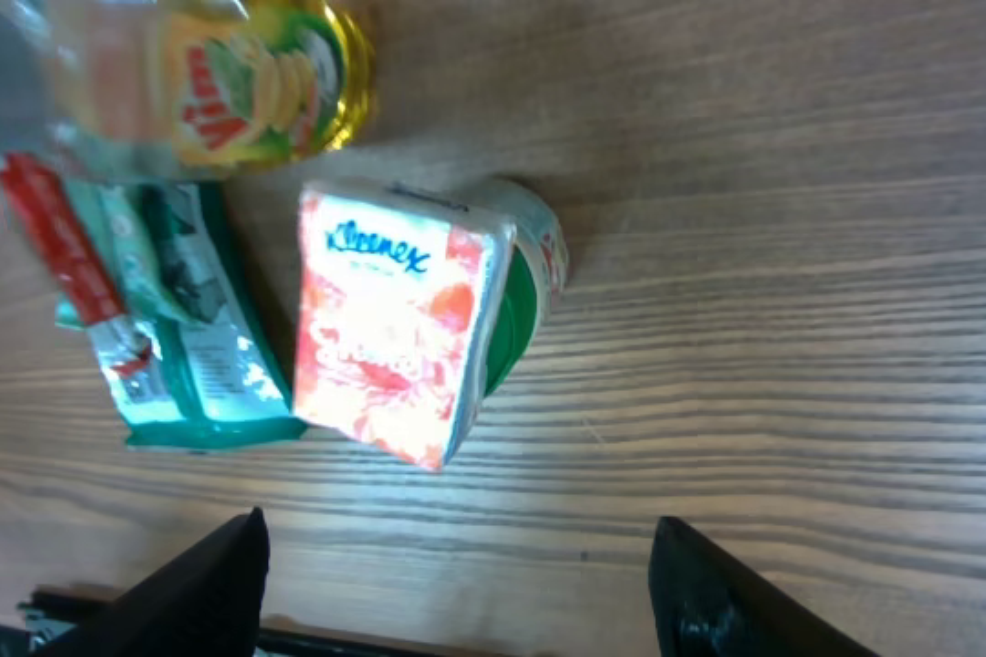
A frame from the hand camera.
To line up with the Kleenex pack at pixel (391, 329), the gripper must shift left.
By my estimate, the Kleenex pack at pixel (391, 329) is 15.8 cm from the camera.
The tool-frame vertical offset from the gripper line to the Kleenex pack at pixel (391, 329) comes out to 0.5 cm up.
